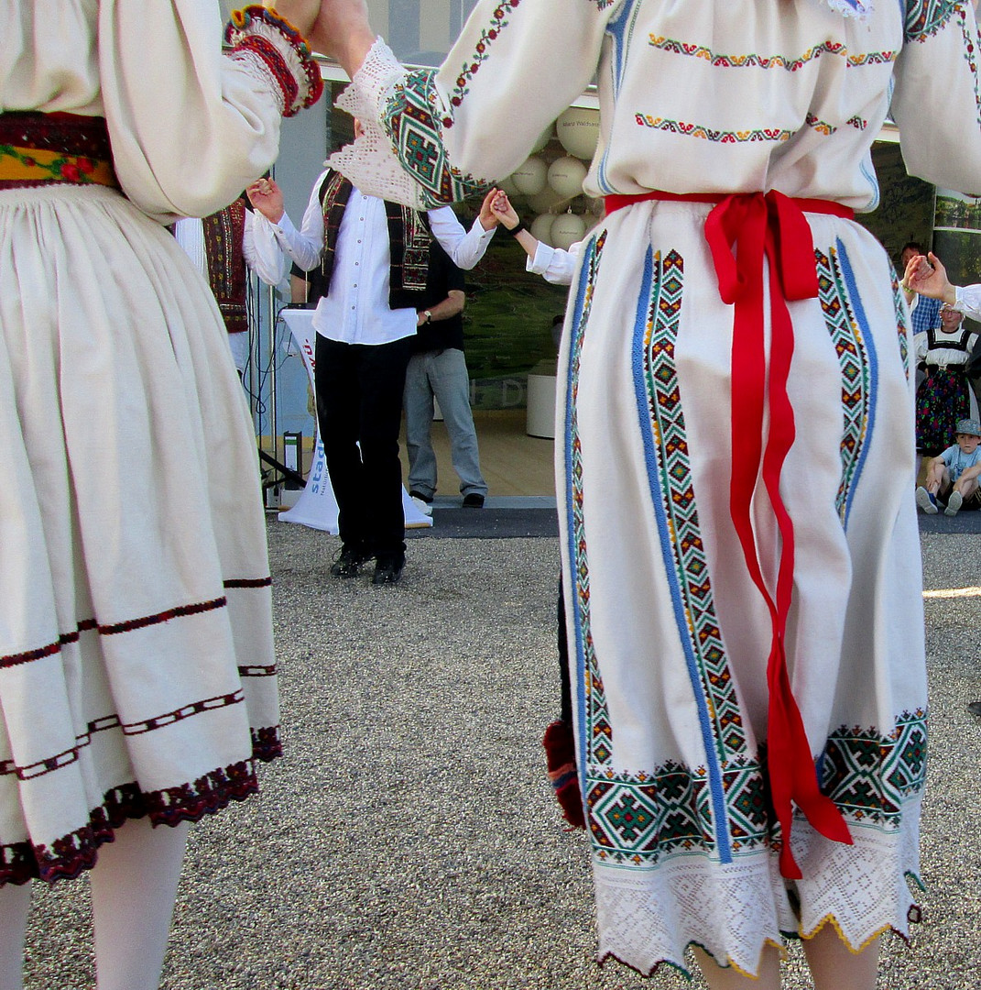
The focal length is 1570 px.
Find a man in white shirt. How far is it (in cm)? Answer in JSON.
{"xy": [365, 343], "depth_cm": 490.7}
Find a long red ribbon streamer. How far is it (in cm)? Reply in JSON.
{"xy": [765, 457], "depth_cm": 189.8}
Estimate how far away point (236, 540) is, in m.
2.17
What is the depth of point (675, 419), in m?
1.93
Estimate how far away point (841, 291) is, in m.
1.98
